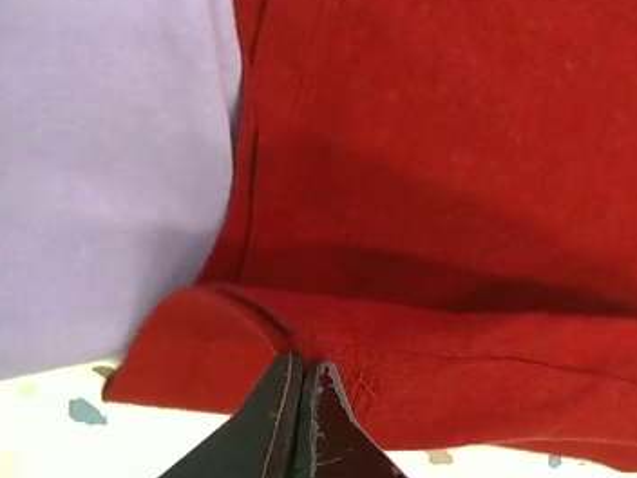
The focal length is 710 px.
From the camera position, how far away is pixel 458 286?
268 mm

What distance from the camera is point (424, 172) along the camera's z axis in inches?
9.76

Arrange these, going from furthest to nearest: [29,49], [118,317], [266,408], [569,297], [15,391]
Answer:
[569,297] → [15,391] → [118,317] → [29,49] → [266,408]

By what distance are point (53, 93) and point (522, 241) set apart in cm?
17.2

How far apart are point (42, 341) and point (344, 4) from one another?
5.39 inches

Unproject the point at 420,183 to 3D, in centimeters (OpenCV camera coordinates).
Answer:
(3.6, -1.9, 24.9)

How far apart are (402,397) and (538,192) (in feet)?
0.30

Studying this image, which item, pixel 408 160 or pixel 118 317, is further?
pixel 408 160

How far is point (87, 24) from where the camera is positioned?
0.19 metres

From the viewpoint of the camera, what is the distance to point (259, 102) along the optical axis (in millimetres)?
225

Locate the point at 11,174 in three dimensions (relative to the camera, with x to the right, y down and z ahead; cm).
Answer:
(-8.3, -1.7, 19.3)

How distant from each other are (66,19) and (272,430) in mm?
133

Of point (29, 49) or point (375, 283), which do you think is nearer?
point (29, 49)

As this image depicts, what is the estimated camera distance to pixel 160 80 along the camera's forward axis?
196 millimetres

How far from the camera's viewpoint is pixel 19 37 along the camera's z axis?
18.4cm

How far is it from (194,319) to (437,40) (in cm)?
11.9

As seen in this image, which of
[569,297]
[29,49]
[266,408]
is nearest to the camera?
[266,408]

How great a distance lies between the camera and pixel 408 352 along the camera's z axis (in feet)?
0.81

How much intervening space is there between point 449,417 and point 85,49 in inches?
7.06

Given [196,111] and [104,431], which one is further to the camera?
[104,431]

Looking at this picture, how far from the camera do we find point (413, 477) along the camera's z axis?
0.30m

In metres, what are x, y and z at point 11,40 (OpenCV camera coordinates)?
(-0.079, -0.051, 0.184)

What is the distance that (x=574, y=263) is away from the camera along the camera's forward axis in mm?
276
